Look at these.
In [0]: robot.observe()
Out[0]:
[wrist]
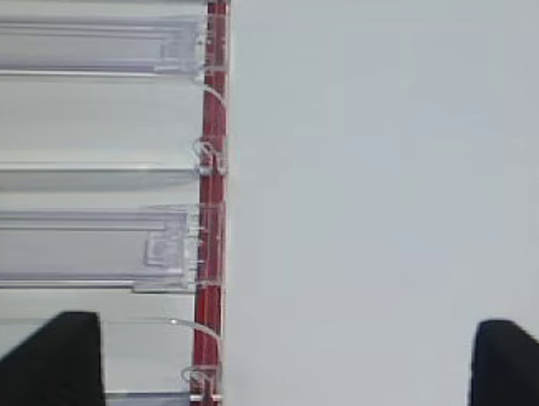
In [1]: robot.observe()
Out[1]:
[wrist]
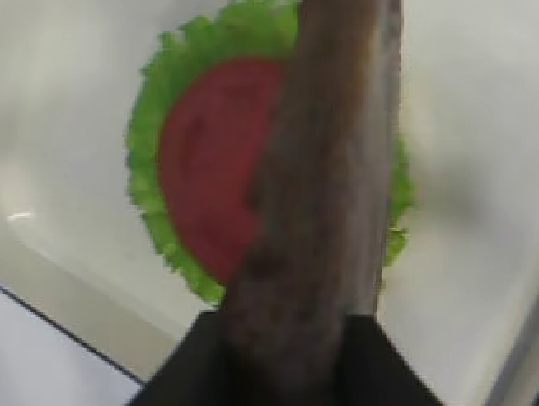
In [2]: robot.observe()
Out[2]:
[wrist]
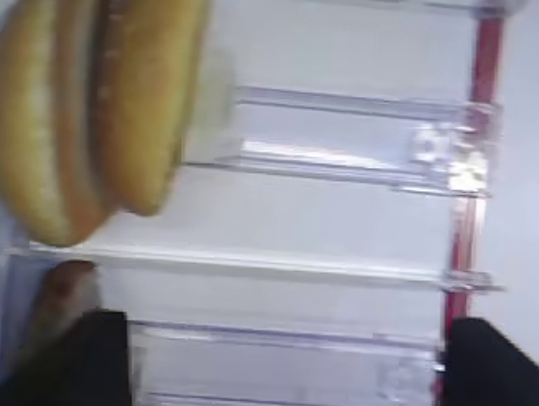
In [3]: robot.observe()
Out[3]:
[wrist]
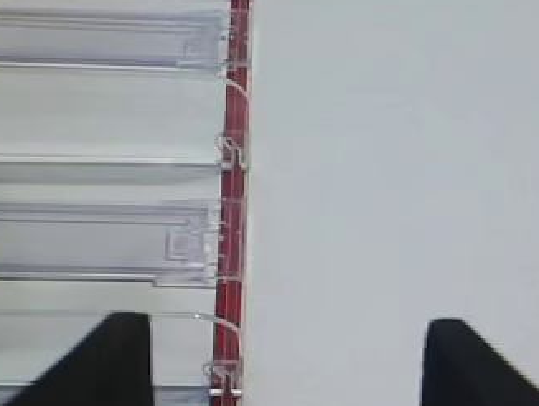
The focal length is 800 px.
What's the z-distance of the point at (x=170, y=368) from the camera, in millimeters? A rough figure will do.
303 millimeters
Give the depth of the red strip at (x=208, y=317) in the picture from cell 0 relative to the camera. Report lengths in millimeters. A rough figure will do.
318 millimeters
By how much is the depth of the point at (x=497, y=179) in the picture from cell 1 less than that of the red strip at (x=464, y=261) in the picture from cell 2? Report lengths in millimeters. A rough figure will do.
65 millimeters
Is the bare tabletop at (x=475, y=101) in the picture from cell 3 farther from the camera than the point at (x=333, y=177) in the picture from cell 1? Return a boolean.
true
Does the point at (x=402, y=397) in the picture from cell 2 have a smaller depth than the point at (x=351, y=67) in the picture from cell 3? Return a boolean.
true
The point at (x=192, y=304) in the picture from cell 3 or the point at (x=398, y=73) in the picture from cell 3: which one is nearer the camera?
the point at (x=192, y=304) in the picture from cell 3
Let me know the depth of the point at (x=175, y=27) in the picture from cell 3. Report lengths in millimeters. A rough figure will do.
414 millimeters
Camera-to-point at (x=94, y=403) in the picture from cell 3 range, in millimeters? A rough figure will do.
91 millimeters
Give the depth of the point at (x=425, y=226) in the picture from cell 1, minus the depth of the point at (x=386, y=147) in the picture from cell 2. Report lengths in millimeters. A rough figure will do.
-52 millimeters
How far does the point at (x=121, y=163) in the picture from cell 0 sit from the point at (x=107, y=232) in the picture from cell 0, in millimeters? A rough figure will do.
37 millimeters
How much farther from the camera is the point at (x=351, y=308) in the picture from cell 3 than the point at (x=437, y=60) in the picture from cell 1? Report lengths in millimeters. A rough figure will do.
55 millimeters
